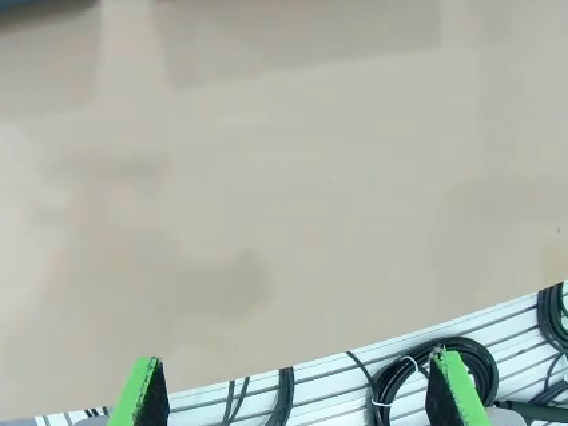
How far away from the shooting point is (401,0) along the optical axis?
1.161ft

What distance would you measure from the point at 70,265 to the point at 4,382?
12.5 cm

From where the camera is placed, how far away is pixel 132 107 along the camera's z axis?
333 mm

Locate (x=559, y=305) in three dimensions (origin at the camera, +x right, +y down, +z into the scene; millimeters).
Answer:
(374, 122, 575)

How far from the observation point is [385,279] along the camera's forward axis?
0.380 metres

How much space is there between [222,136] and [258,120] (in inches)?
1.13

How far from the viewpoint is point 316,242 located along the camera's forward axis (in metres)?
0.367

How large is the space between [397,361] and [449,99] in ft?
1.032

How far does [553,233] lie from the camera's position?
1.320 feet

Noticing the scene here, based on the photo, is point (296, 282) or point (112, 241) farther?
point (296, 282)

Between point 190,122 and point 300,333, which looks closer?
point 190,122

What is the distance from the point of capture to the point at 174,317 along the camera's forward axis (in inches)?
14.04

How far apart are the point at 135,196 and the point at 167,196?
24 mm

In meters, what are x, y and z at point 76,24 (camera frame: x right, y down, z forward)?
(-0.153, -0.141, 0.318)

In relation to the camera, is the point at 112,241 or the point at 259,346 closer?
the point at 112,241

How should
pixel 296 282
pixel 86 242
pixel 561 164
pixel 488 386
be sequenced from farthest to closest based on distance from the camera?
pixel 488 386 > pixel 561 164 > pixel 296 282 > pixel 86 242

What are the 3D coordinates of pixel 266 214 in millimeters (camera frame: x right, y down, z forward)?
(-13, 1, 359)

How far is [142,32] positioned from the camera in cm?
32.7

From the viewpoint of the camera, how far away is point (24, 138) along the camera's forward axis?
322mm

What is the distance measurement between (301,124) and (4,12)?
9.79 inches

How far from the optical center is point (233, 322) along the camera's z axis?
1.195ft

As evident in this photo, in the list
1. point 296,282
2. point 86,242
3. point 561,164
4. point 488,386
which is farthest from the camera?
point 488,386

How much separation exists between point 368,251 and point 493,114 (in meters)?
0.160
